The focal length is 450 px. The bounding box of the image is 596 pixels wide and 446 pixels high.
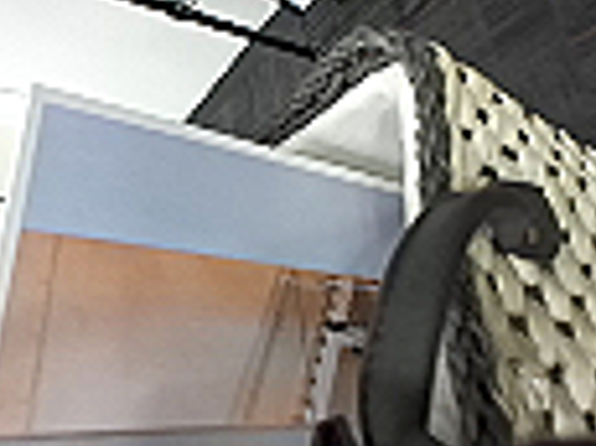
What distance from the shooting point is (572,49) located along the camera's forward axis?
2.848ft

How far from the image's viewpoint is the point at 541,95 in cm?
91.1

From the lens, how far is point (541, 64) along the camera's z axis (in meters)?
0.911

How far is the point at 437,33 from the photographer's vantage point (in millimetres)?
1113

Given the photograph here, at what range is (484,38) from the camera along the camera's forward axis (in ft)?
3.314

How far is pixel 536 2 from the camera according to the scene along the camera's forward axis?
926 millimetres

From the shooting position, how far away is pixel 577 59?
86.1 centimetres

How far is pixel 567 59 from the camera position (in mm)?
874

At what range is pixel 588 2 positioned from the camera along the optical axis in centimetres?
85.0
